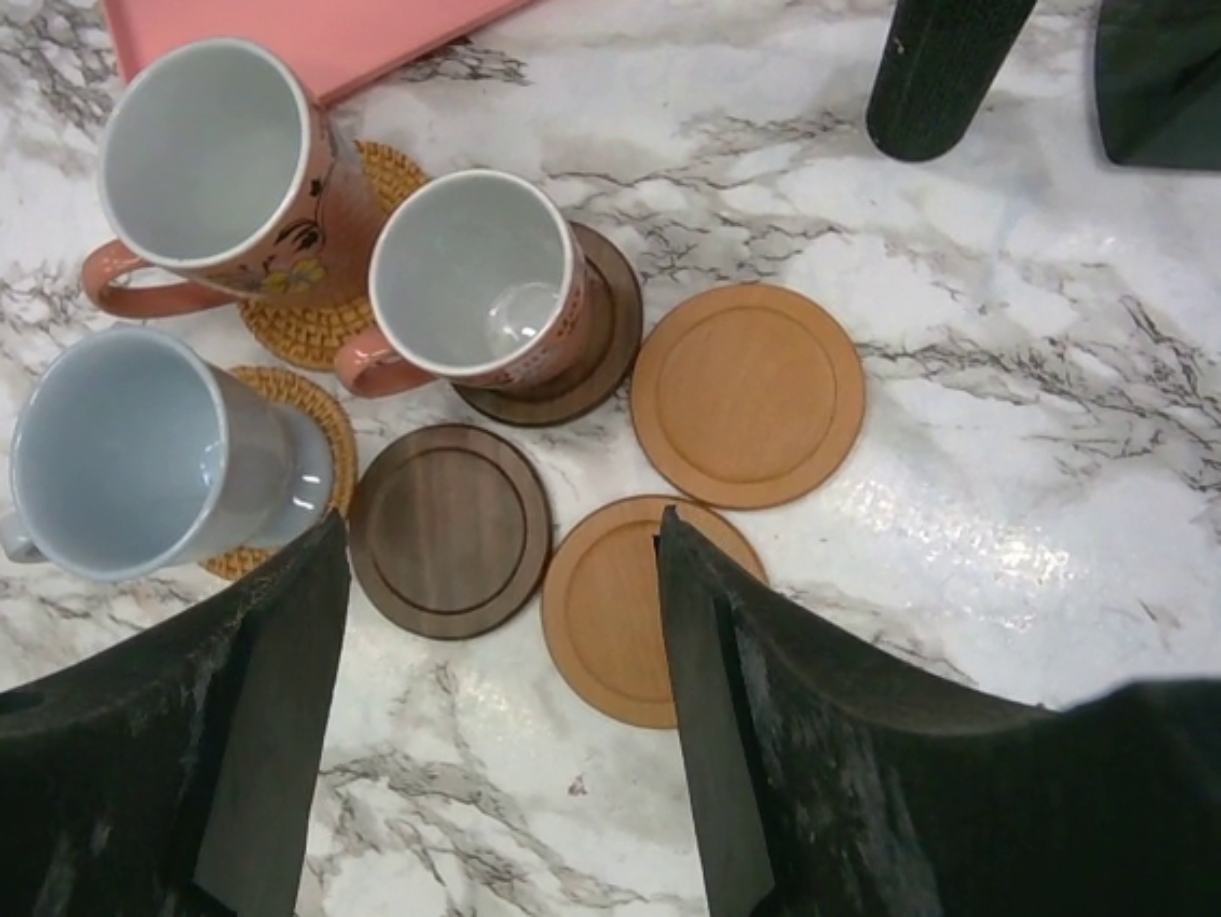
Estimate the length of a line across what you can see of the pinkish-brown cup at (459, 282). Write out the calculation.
Actual span ≈ 7.0 cm
Opposite edges: (454, 174), (464, 385)
Span in pixels = √((464 − 454)² + (385 − 174)²) = 211 px
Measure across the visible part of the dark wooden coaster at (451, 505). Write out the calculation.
Actual span ≈ 8.8 cm
Opposite edges: (450, 426), (450, 637)
Span in pixels = 637 − 426 = 211 px
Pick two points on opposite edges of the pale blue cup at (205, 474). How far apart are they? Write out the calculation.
Actual span ≈ 12.2 cm
Opposite edges: (15, 428), (327, 504)
Span in pixels = √((327 − 15)² + (504 − 428)²) = 321 px
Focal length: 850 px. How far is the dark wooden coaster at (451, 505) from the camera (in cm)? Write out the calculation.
Distance from the camera = focal length × actual span / span in pixels = 850 × 8.8 / 211 = 35.5 cm
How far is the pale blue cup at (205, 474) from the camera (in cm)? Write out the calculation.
Distance from the camera = focal length × actual span / span in pixels = 850 × 12.2 / 321 = 32.3 cm
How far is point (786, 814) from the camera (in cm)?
7.3
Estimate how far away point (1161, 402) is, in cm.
30.5
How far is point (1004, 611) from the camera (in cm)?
30.8
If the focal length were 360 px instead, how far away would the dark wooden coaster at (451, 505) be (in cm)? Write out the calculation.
Distance from the camera = focal length × actual span / span in pixels = 360 × 8.8 / 211 = 15.0 cm
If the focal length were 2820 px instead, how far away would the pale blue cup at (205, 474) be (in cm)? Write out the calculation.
Distance from the camera = focal length × actual span / span in pixels = 2820 × 12.2 / 321 = 107.2 cm
